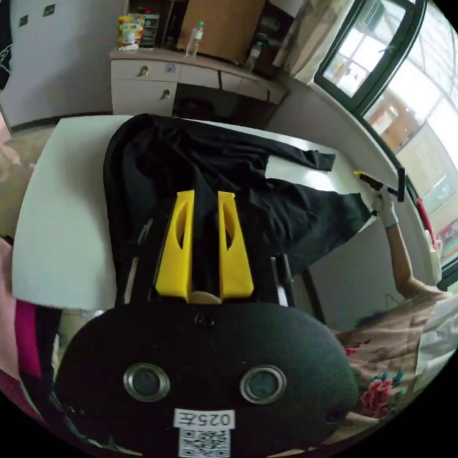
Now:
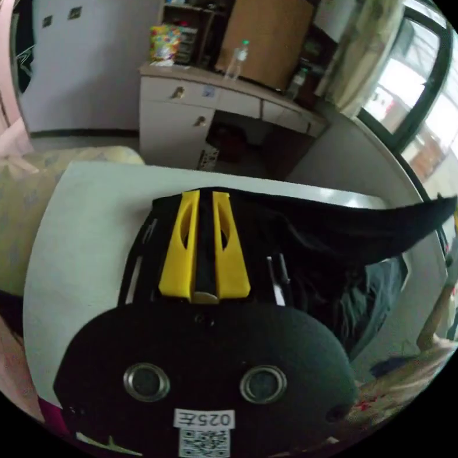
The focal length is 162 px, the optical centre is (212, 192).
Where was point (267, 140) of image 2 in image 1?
[234, 112]
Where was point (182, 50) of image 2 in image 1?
[146, 34]
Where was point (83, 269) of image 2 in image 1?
[67, 172]
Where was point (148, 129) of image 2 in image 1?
[119, 105]
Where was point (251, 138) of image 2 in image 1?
[219, 111]
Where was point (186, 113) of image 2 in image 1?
[153, 88]
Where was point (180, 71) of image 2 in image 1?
[145, 53]
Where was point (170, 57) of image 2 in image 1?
[136, 42]
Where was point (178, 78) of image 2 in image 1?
[144, 59]
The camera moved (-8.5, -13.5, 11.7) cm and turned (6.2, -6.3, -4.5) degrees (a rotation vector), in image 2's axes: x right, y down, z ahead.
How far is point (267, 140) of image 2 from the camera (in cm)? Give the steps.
Same point in image 1: (234, 112)
Lens distortion: too large to triangulate
Depth by eye: about 168.5 cm
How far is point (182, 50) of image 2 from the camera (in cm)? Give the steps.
Same point in image 1: (146, 34)
Lens distortion: too large to triangulate
Depth by eye: about 82.9 cm
